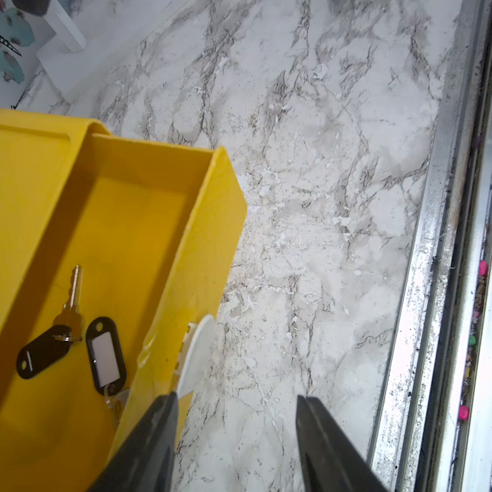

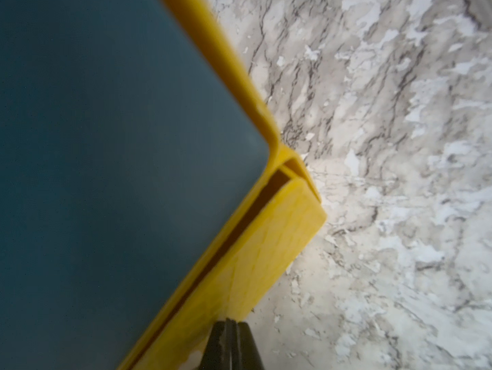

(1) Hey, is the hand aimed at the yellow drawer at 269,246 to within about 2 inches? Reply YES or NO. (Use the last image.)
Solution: YES.
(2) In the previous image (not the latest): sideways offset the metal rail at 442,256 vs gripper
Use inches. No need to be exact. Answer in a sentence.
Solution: To be in line with the metal rail at 442,256, the fingertips should slide 9 inches to the right.
